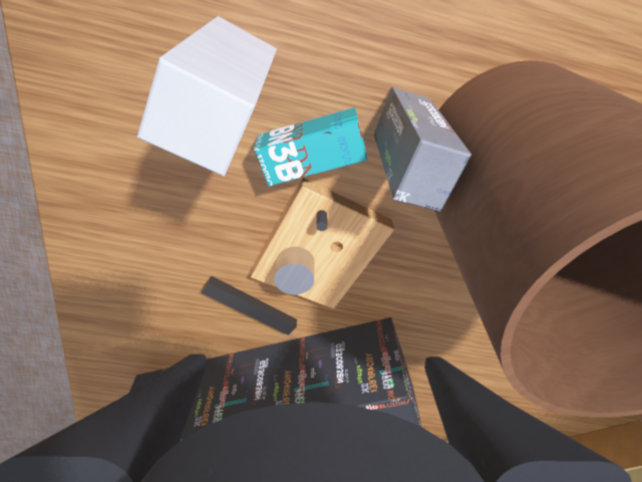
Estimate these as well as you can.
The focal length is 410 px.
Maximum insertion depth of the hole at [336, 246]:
0.7 centimetres
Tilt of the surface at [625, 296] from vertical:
0°
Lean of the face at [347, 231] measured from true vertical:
90°
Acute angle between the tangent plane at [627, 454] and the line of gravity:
0°
